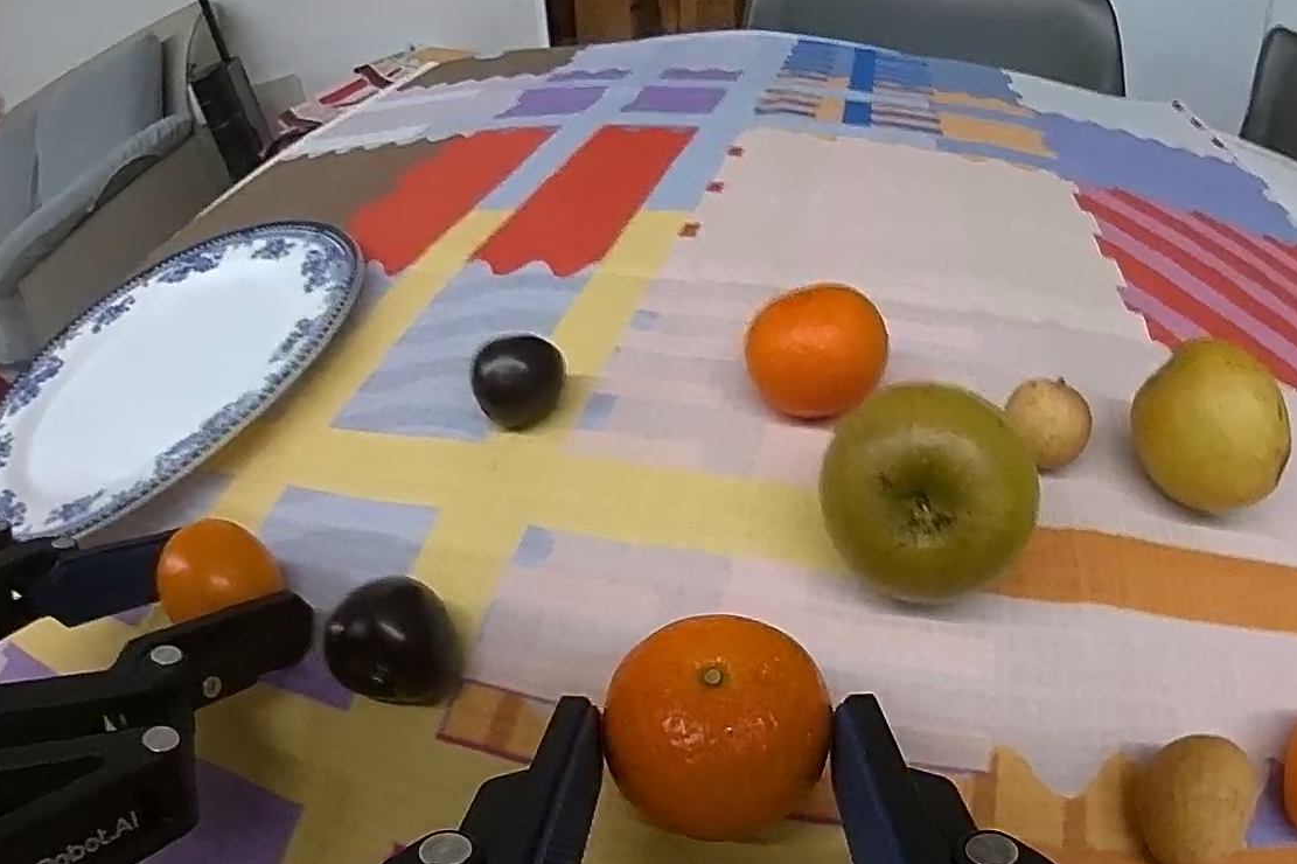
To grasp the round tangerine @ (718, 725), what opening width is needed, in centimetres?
roughly 3.5 centimetres
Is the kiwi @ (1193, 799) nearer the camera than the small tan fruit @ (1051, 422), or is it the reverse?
Going with the kiwi.
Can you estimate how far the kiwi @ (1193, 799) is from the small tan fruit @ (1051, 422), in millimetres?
My estimate is 106 millimetres.
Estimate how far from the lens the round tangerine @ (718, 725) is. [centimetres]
It's about 10.3 centimetres away.
